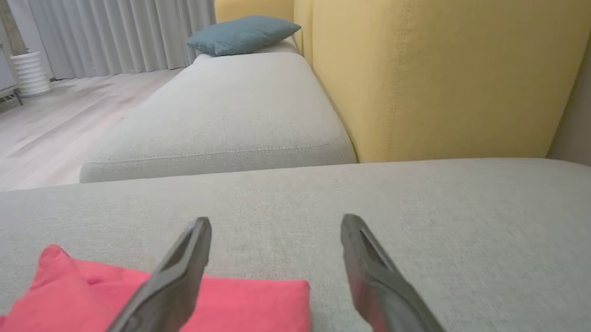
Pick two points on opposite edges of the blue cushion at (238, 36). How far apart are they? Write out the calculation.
True size ≈ 54.7 cm
Endpoints: (193, 48), (293, 23)
Apparent size = √((293 - 193)² + (48 - 23)²) = 103 px
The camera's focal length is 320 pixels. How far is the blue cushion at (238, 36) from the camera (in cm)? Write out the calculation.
Depth = focal length × true size / apparent size = 320 × 54.7 / 103 = 169.9 cm
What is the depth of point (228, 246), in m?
0.289
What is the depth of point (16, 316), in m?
0.168
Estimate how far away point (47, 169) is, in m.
1.456
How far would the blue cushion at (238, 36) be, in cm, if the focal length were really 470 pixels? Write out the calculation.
Depth = focal length × true size / apparent size = 470 × 54.7 / 103 = 249.6 cm
